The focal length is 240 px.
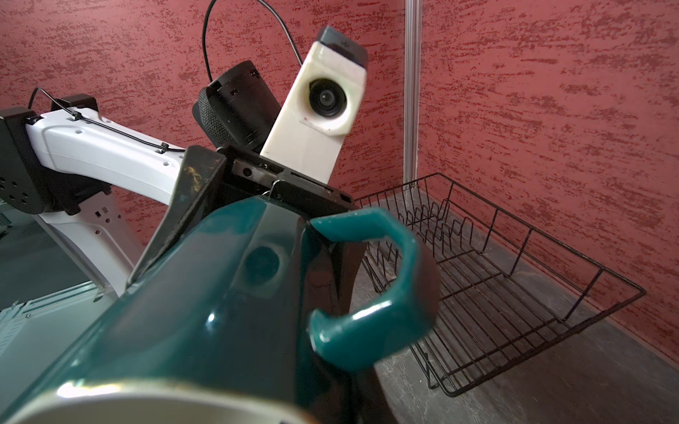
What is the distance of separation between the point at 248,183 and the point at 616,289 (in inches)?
25.13

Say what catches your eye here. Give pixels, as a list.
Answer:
- black wire dish rack (515, 276)

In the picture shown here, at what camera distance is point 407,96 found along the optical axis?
77.4 cm

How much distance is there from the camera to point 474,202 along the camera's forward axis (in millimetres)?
687

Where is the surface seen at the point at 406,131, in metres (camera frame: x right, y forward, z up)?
(0.230, 0.837, 0.261)

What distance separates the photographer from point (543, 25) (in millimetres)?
416

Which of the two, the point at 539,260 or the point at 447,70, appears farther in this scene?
the point at 447,70

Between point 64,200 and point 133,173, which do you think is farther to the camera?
point 64,200

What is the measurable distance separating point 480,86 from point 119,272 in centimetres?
77.0

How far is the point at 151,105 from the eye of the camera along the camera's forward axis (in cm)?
55.9

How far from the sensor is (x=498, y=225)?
2.088 feet

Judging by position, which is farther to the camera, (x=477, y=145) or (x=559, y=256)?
(x=477, y=145)

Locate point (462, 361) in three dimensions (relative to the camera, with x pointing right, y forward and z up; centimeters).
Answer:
(21.1, 42.4, -23.9)

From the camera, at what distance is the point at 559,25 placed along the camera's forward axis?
0.40 m

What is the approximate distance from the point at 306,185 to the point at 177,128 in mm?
615

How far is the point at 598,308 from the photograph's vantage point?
0.47 metres

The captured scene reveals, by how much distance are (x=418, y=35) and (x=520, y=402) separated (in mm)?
799

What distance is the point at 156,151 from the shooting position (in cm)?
24.8
